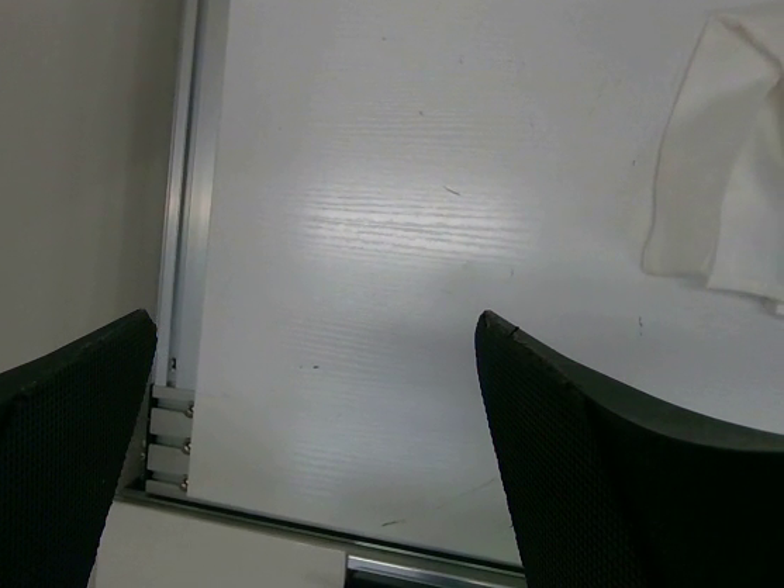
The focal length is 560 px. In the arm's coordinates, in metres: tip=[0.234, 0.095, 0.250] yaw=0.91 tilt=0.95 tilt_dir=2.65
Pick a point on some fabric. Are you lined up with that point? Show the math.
Fabric: pixel (717, 235)
Spot straight below the gripper: (403, 297)
Offset right in the picture ~ 0.195 m
Offset up in the picture ~ 0.041 m
Picture right, in the arm's axes = (cos(yaw), sin(yaw)) = (cos(0.91), sin(0.91)) = (0.614, 0.790)
Picture up, in the arm's axes = (-sin(yaw), cos(yaw)) = (-0.790, 0.614)
Move = offset right * picture right + offset up * picture up = 0.195 * (0.614, 0.790) + 0.041 * (-0.790, 0.614) = (0.087, 0.179) m
Target = tip + move = (0.234, 0.095) + (0.087, 0.179) = (0.321, 0.274) m
Length of the move = sqrt(0.087**2 + 0.179**2) = 0.199 m
Lined up (within 0.02 m)? 0.199 >= 0.02, so no
